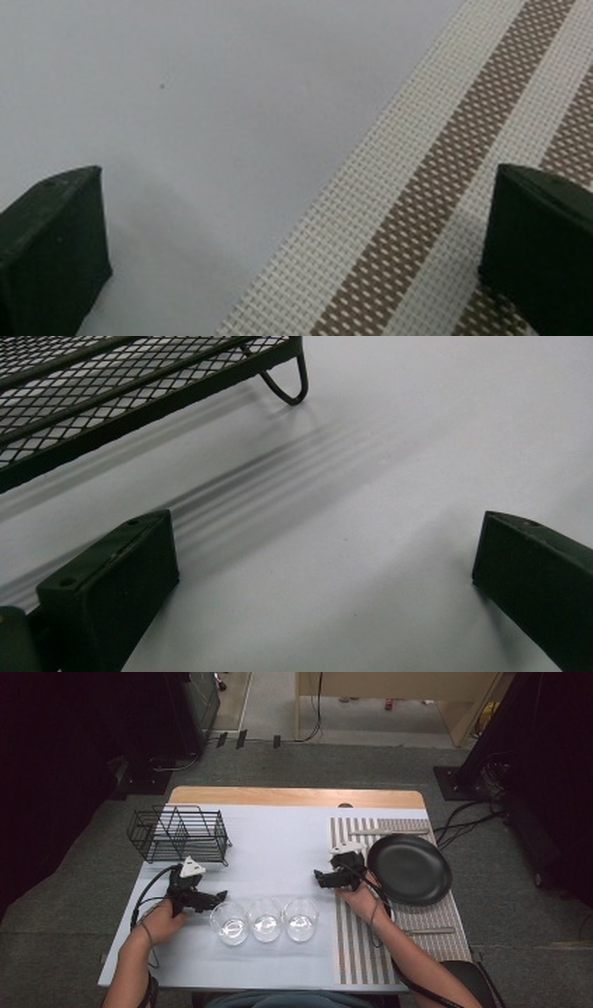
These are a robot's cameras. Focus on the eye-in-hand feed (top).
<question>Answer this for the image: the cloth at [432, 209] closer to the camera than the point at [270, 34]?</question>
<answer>Yep.</answer>
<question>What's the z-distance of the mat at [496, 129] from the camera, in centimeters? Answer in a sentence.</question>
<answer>The distance between the lens and the mat at [496, 129] is 12.2cm.</answer>
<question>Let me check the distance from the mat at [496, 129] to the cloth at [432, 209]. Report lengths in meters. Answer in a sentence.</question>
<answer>A string stretched from the mat at [496, 129] to the cloth at [432, 209] would measure 0.029m.</answer>
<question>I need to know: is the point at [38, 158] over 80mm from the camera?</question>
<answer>Yep.</answer>
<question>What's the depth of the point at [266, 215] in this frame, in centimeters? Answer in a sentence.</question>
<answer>The camera is separated from the point at [266, 215] by 10.7cm.</answer>
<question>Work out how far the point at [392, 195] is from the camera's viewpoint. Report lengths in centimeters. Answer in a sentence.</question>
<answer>The point at [392, 195] appears at a camera distance of 11.2cm.</answer>
